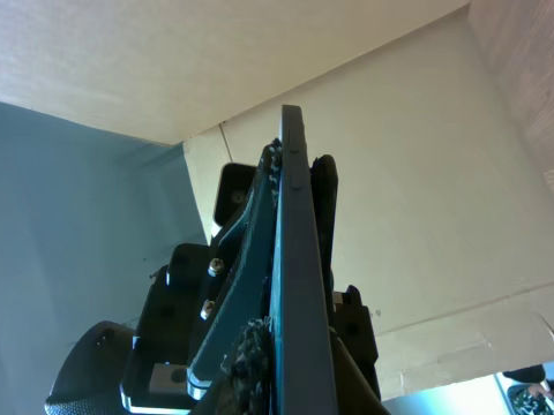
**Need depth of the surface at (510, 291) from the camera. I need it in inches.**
33.6

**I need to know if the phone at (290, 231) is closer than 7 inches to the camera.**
yes

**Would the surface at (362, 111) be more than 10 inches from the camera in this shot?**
yes

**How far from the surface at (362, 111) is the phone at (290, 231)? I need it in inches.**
32.6

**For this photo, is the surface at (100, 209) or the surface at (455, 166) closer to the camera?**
surface at (455, 166)

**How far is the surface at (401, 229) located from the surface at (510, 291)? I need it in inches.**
11.7

